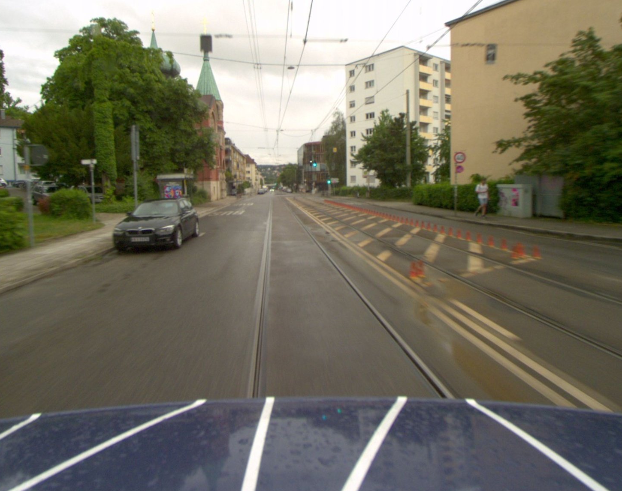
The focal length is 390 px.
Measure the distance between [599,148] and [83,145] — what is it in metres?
26.5

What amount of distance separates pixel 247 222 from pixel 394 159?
2560 centimetres

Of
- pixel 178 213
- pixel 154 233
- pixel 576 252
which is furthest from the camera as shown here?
pixel 178 213

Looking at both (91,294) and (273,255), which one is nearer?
(91,294)

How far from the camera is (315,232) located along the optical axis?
14.6 metres

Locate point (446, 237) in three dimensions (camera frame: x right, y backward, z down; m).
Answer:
(4.29, -13.31, -0.32)

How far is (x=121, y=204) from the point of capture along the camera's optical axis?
24673mm

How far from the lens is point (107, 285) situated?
7.24m

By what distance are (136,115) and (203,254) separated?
25.2 m

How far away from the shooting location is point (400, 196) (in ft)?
131

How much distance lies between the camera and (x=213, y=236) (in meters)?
14.2

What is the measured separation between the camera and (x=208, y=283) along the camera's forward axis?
7.25 meters

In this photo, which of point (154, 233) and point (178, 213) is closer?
point (154, 233)

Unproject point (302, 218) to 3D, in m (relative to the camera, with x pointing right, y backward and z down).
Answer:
(-0.58, -19.78, -1.42)

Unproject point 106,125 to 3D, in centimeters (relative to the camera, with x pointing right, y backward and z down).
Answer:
(-1368, -2383, -787)

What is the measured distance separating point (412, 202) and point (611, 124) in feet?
55.9

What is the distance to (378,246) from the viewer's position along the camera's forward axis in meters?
11.2

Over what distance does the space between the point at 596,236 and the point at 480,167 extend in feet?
43.5

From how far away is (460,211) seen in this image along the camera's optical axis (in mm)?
23274

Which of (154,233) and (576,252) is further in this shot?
(576,252)

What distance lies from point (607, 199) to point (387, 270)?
12.0 meters

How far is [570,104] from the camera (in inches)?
708

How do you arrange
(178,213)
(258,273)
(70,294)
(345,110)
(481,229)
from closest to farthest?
(70,294)
(258,273)
(178,213)
(481,229)
(345,110)
